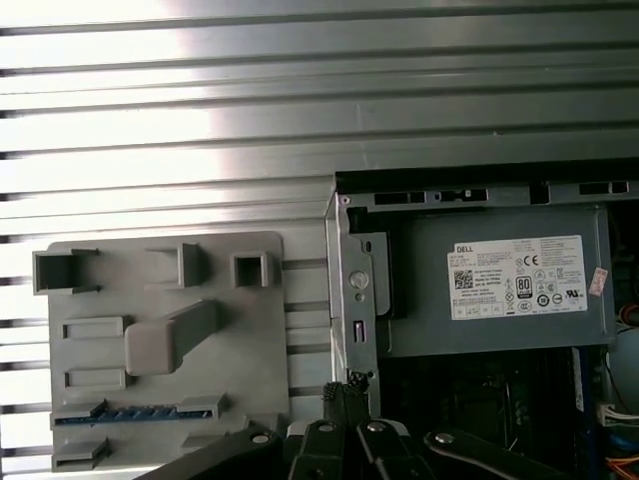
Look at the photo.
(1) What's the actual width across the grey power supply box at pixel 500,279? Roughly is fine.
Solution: 0.08 meters
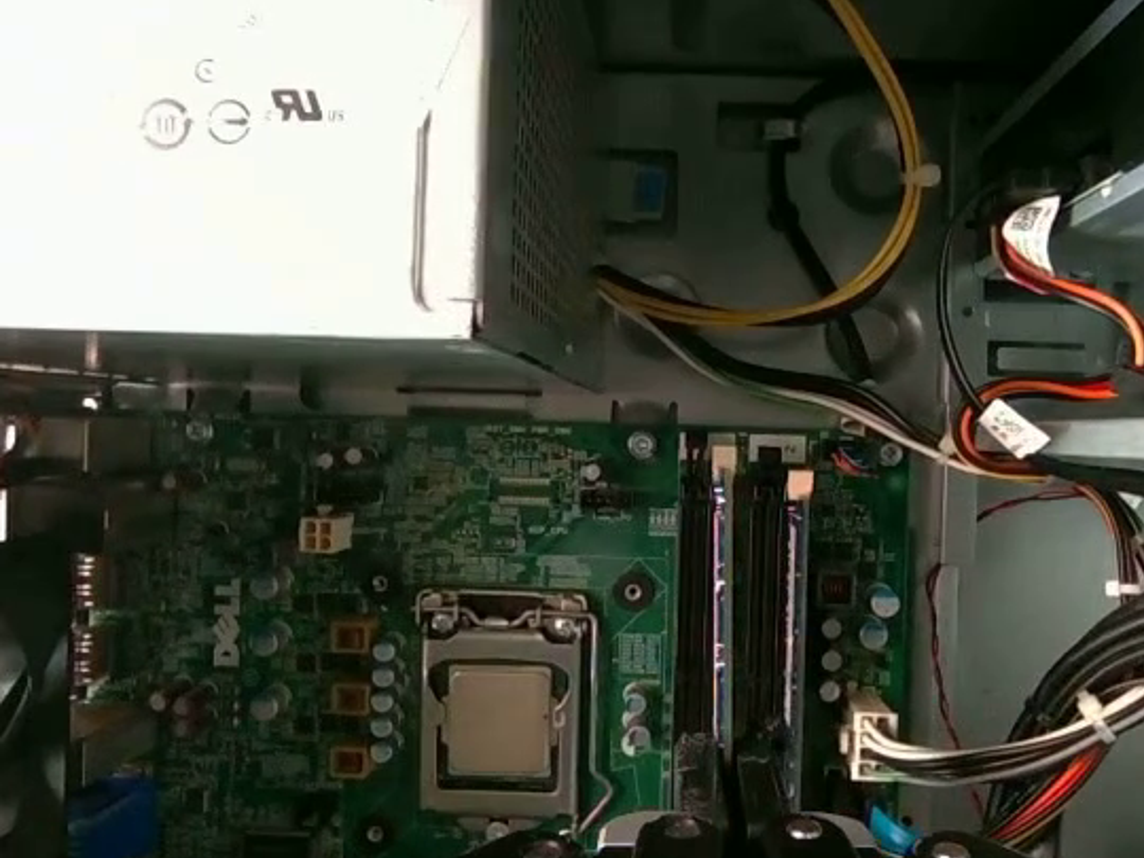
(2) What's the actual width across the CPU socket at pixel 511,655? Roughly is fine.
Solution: 0.05 meters
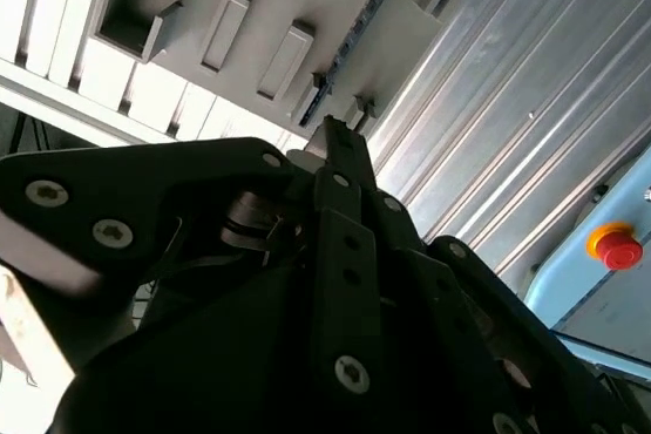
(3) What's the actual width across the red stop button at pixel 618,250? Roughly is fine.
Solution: 0.03 meters
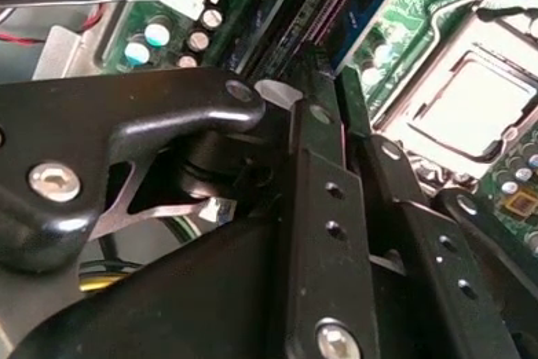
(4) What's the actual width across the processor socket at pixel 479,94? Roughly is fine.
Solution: 0.05 meters
